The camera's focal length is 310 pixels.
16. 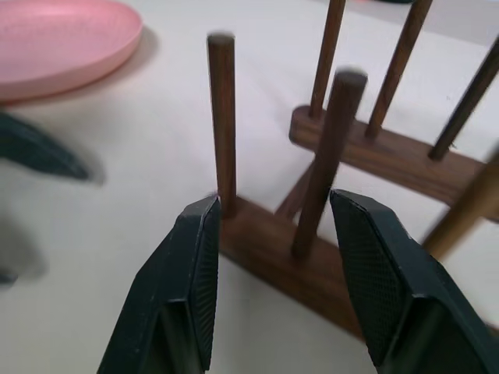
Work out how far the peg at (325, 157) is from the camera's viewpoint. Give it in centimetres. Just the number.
9.2
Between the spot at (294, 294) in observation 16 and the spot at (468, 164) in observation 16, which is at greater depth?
spot at (468, 164) in observation 16
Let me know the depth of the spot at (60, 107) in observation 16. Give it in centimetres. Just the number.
23.5
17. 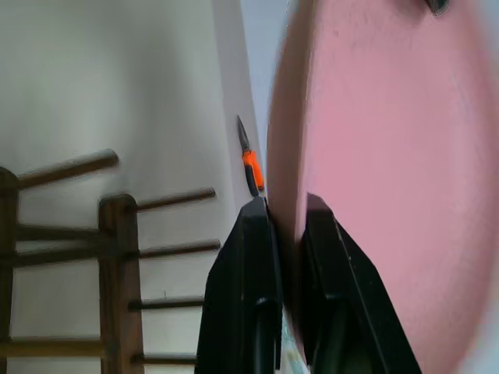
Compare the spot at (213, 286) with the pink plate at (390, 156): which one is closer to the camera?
spot at (213, 286)
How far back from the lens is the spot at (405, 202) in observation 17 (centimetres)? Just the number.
15.2
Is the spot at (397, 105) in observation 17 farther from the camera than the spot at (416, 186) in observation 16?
no
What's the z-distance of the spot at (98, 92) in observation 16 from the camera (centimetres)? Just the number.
25.0
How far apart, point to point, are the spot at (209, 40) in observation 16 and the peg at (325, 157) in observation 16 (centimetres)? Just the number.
5.2
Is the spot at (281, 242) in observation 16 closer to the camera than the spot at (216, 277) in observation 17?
no
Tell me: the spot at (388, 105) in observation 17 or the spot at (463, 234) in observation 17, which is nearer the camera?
spot at (388, 105) in observation 17
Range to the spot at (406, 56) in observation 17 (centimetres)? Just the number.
15.2
